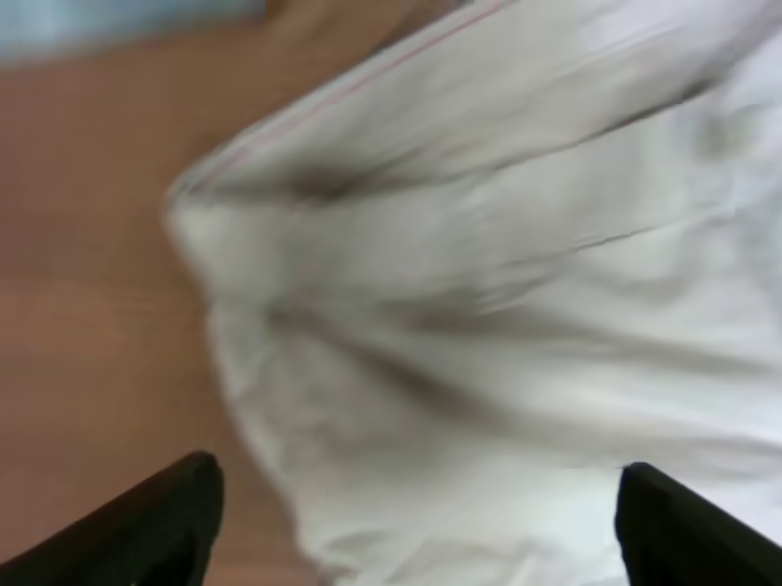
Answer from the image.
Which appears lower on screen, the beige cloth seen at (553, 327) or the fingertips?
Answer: In the shot, the fingertips appear lower than the beige cloth seen at (553, 327).
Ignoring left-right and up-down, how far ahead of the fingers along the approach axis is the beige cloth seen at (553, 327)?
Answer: About 0.138 m along the axis.
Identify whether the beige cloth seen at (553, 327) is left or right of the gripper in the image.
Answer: From what I can see, right.
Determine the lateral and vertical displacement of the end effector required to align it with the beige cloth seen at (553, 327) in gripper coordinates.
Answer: Go 0.059 m right and 0.047 m down.
